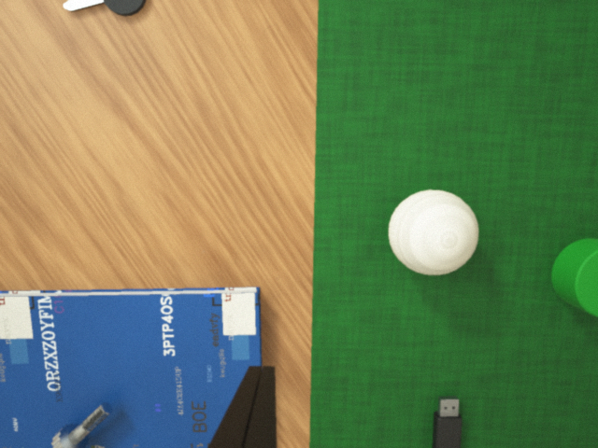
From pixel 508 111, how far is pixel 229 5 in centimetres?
17.6

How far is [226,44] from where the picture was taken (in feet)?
0.725

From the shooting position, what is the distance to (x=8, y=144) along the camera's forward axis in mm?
227

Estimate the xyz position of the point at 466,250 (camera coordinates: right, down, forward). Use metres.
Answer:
(0.086, 0.014, 0.195)

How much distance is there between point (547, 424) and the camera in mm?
258

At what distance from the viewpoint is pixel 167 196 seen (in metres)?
0.233

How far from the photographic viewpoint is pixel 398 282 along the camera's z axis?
0.242m

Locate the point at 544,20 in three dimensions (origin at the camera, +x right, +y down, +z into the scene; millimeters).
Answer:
(142, -119, 221)

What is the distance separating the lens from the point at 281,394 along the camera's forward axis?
0.253 meters

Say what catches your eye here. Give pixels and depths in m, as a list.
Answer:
- book (124, 363): 0.235 m
- bolt (78, 433): 0.227 m
- plug (447, 423): 0.247 m
- ball (434, 232): 0.191 m

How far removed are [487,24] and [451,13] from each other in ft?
0.072

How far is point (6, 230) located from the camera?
0.234 metres

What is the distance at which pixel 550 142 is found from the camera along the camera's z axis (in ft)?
0.759

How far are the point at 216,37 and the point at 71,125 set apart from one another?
10.0 centimetres

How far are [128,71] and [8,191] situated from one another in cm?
10.4

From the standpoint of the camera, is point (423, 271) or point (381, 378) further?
point (381, 378)

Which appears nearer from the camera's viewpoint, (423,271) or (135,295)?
(423,271)
